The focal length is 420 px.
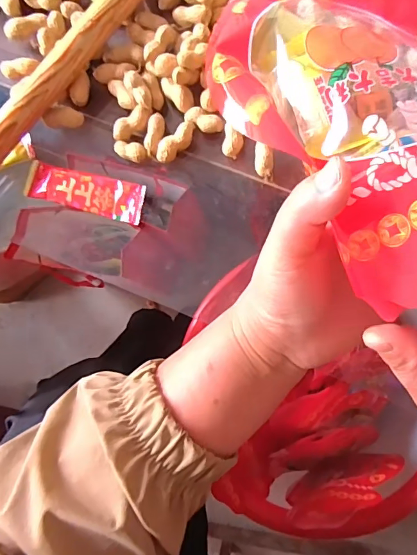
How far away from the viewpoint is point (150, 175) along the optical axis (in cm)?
62.0

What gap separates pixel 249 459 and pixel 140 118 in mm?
408

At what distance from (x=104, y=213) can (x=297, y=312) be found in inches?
8.78

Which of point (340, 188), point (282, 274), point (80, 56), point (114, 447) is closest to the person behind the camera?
point (340, 188)

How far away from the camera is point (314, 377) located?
0.504m

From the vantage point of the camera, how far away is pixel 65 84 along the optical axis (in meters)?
0.377

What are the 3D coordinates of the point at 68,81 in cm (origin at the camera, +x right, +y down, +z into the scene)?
(-11.4, -16.4, 37.6)

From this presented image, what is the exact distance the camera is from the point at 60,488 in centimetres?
24.7

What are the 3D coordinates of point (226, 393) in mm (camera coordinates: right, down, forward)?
(12, 67, 241)

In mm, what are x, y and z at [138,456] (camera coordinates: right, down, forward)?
(-37, 100, 240)

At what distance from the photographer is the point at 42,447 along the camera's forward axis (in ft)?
0.868

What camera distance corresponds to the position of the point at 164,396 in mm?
248

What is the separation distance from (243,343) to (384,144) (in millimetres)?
126

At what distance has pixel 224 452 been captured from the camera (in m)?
0.258

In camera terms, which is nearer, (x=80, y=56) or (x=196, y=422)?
(x=196, y=422)

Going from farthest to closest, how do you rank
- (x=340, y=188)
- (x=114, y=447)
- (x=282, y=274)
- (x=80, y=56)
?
1. (x=80, y=56)
2. (x=114, y=447)
3. (x=282, y=274)
4. (x=340, y=188)

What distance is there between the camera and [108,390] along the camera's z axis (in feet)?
0.867

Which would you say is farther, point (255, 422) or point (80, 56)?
point (80, 56)

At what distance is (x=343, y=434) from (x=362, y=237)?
0.402 meters

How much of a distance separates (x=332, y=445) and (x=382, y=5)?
46.2cm

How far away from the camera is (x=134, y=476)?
237mm

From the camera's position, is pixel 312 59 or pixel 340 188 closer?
pixel 340 188

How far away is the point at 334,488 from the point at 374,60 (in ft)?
1.465
